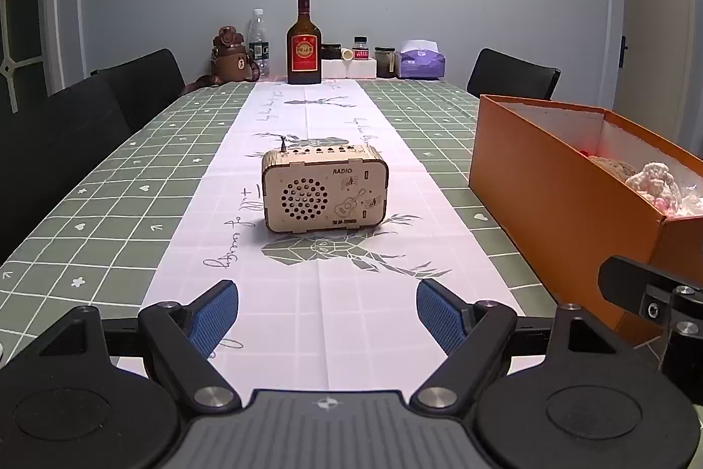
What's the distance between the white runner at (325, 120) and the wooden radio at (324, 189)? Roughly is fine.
39 cm
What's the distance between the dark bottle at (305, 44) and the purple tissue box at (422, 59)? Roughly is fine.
38 cm
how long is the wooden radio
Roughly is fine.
11 cm
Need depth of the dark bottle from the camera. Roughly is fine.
100 cm
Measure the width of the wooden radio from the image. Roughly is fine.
8 cm
